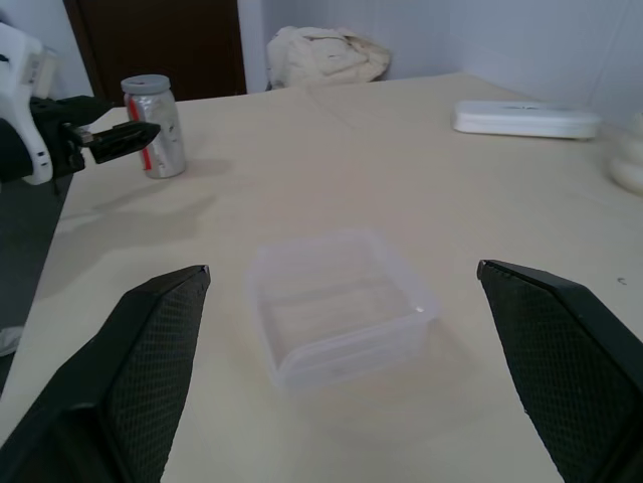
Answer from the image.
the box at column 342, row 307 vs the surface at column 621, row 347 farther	box at column 342, row 307
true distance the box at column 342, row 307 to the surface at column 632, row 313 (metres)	0.21
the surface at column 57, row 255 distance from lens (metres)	0.35
